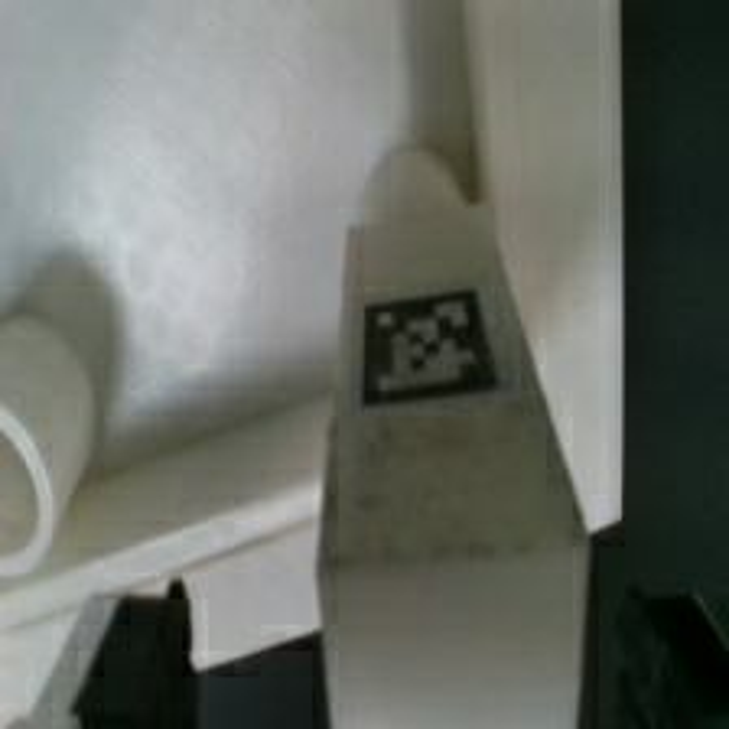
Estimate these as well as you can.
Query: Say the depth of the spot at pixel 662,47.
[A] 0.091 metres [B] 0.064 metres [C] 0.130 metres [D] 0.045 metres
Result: C
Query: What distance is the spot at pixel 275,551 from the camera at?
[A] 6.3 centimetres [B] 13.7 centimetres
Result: B
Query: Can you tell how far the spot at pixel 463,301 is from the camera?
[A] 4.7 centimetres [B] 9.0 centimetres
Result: B
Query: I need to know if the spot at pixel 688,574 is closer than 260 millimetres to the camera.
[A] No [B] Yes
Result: B
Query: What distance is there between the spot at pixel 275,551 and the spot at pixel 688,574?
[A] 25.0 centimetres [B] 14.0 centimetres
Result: B
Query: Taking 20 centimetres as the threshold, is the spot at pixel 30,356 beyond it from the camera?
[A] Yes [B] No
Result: B
